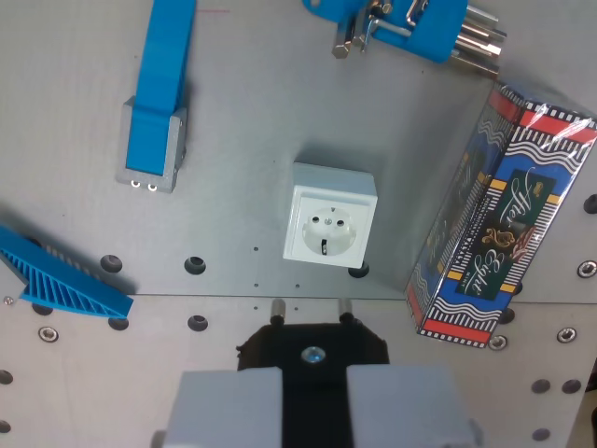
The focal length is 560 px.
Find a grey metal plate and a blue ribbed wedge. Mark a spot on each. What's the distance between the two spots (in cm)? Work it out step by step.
Grey metal plate: pixel (242, 141), depth ≈ 43.0 cm
Blue ribbed wedge: pixel (62, 280), depth ≈ 45.0 cm
Gap in the image plane ≈ 18.2 cm
Depth gap = 45.0 - 43.0 = 2.0 cm
Distance = √(gap in the image plane² + depth gap²) = √(18.2² + 2.0²) = 18.3 cm
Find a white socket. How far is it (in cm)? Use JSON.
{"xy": [330, 216], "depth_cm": 42.2}
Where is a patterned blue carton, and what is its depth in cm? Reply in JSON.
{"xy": [500, 219], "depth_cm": 39.8}
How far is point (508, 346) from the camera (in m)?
0.518
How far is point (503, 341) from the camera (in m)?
0.515
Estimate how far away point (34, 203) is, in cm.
45.1
